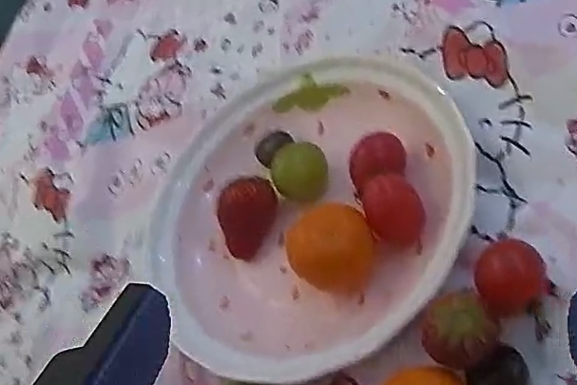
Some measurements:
Locate the plate at (246,317) first; is the tomato at (510,271) on its left or right side in the image?
Answer: Right
The dark fruit at (457,331) stays where it is. Does the strawberry at (246,206) need to move up or down in the image to get there?
Answer: Down
To reach the tomato at (510,271), which vertical direction in the picture must the strawberry at (246,206) travel?
Answer: Down
Does the strawberry at (246,206) measure wider than 6.1 cm? Yes or no?
Answer: No
With the gripper camera view in mind, would the tomato at (510,271) be wider than 6.6 cm? Yes or no?
Answer: No
Is the strawberry at (246,206) farther from the camera or closer to it than the dark fruit at (457,331)?
Answer: Farther
Which is it in the photo: is the dark fruit at (457,331) to the left or to the right of the plate at (246,317)?
Answer: Right
